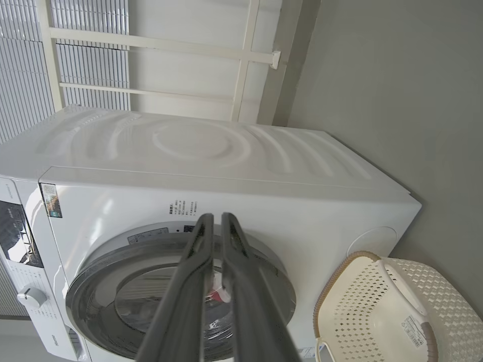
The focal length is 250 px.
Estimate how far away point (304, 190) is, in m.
0.461
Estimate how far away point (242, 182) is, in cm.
46.0
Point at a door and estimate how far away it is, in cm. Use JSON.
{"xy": [90, 286], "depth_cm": 46.2}
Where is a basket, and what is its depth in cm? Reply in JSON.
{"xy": [441, 301], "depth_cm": 37.6}
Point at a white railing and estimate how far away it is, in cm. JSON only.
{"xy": [170, 45], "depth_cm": 110.6}
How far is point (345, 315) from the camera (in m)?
0.612
